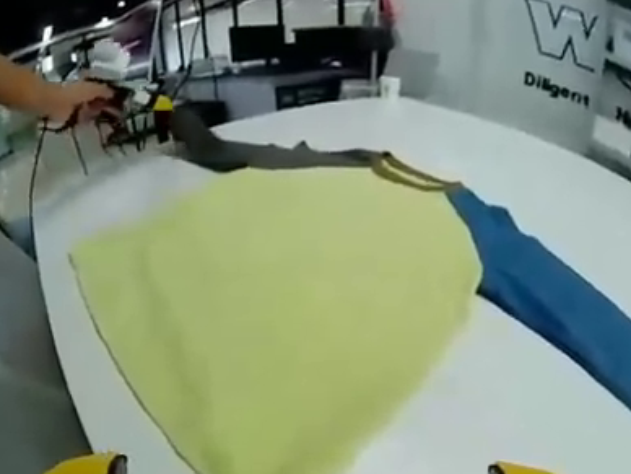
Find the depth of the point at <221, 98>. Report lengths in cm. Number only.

256.0

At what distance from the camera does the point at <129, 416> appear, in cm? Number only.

16.6

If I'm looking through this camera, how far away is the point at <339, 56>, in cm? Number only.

287.3

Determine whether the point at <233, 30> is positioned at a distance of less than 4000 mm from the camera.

Yes

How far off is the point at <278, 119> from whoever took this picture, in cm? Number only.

79.9

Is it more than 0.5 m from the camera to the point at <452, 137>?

Yes

